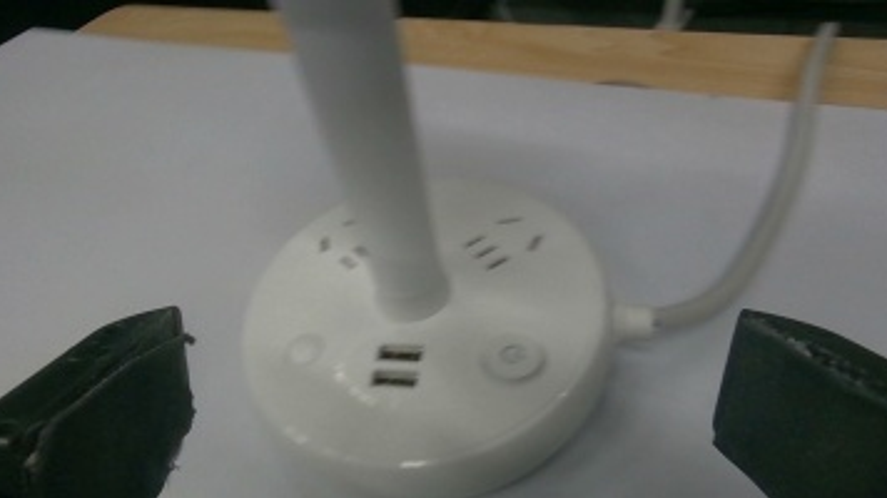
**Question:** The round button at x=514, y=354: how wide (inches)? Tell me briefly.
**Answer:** roughly 0.6 inches

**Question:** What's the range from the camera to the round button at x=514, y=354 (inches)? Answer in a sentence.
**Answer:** I'd say 5.8 inches.

